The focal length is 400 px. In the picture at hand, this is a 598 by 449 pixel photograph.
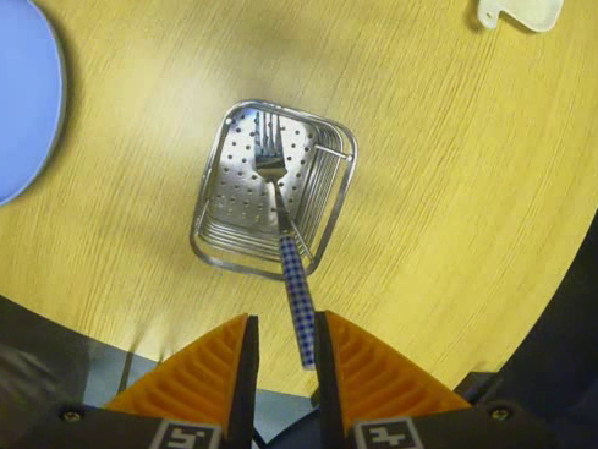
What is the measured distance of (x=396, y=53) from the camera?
11.70 inches

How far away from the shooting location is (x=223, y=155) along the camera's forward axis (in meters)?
0.292

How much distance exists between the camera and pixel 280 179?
0.303m

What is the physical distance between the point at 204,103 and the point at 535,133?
31.0 centimetres

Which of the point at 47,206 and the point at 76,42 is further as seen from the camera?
the point at 47,206

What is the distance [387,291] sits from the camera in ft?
1.161

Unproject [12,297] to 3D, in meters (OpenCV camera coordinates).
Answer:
(-0.267, 0.093, 0.306)

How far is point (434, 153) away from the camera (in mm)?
325

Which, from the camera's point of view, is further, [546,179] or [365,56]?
[546,179]

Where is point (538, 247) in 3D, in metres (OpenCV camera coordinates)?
(0.253, 0.038, 0.373)

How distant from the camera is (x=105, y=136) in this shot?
0.281m

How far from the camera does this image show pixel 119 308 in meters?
0.321

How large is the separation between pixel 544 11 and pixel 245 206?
37.0 centimetres

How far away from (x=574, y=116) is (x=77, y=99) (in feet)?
1.564

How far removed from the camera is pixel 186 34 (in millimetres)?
268

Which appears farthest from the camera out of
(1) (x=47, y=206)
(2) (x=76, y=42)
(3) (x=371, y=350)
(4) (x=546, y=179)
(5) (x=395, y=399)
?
(4) (x=546, y=179)

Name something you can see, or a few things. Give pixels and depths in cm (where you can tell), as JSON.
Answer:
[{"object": "blue plate", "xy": [17, 99], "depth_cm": 25.3}, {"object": "wire cutlery holder", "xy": [332, 182]}, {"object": "fork", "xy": [289, 257]}]

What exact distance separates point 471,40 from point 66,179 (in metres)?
0.378
